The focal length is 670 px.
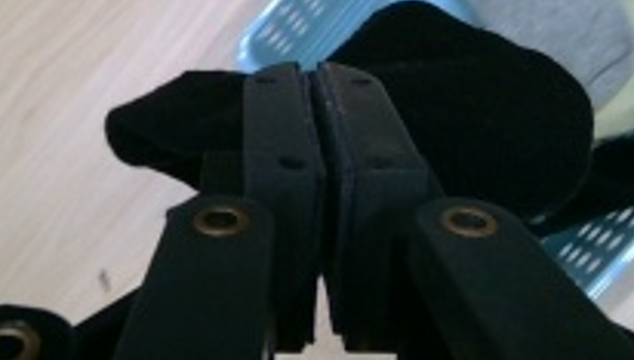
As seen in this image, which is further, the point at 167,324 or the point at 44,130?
the point at 44,130

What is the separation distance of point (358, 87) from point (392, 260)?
3.5 cm

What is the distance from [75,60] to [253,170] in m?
0.400

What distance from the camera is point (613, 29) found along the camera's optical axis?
36.8 cm

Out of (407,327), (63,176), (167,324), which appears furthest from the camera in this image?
(63,176)

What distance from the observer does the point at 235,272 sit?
6.8 cm

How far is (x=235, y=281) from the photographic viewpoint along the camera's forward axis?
0.066 m

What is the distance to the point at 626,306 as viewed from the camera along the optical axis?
0.404 m

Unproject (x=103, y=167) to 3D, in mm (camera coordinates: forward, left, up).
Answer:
(442, 145, 8)

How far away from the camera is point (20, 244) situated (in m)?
0.452

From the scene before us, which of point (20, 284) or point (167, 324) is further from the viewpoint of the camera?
point (20, 284)

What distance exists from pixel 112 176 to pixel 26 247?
0.264ft

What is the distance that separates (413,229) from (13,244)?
0.436 metres

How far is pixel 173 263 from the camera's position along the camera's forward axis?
0.225ft

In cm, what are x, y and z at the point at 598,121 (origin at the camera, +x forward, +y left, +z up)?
(38.5, -15.6, 3.4)

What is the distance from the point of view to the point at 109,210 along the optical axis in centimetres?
44.3

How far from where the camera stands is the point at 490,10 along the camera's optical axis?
0.376 meters

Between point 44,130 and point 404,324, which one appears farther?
point 44,130

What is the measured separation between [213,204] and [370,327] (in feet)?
0.093

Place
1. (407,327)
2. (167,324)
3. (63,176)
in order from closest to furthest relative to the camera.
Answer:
1. (167,324)
2. (407,327)
3. (63,176)

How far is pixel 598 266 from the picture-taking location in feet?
1.084

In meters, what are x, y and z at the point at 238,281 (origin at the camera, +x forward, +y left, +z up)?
(0.066, 0.008, -0.010)
